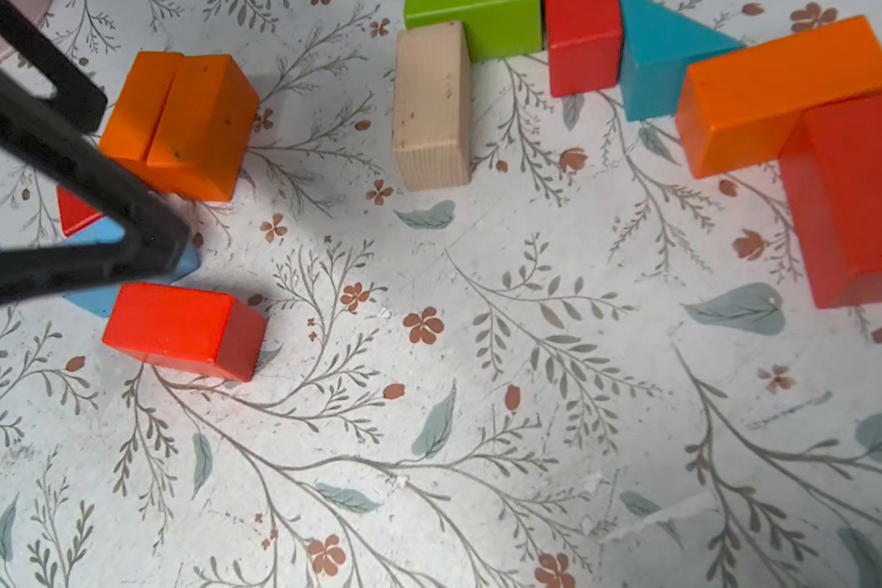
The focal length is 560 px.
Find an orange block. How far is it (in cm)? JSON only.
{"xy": [205, 124], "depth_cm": 26.1}
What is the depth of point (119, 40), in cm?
33.8
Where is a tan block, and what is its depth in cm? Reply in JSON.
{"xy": [431, 130], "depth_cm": 22.9}
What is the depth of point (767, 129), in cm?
20.1
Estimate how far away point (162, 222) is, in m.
0.148
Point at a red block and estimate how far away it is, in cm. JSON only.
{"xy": [854, 168], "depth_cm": 18.3}
